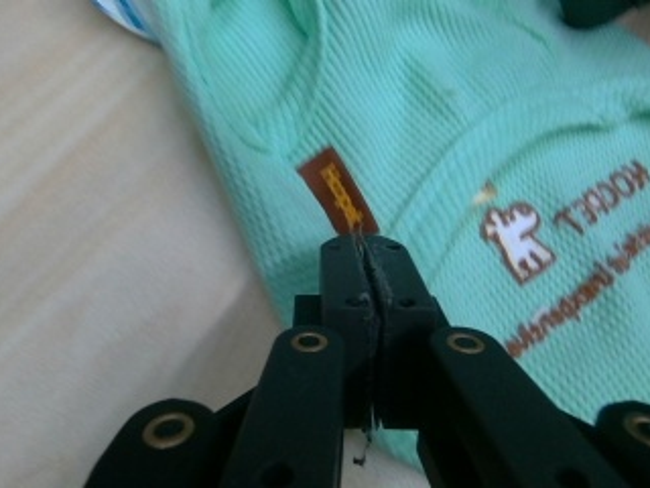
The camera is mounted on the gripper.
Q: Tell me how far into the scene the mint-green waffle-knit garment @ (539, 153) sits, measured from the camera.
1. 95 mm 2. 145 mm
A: 2.
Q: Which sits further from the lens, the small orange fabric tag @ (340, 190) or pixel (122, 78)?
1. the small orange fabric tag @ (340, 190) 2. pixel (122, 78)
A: 2.
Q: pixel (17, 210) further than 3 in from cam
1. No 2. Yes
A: 2.
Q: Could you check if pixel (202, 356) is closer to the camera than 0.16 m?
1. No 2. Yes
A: 2.
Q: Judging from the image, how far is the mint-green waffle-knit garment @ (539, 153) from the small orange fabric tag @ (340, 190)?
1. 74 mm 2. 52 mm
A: 1.
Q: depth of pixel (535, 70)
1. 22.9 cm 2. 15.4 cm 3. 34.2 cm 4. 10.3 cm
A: 2.
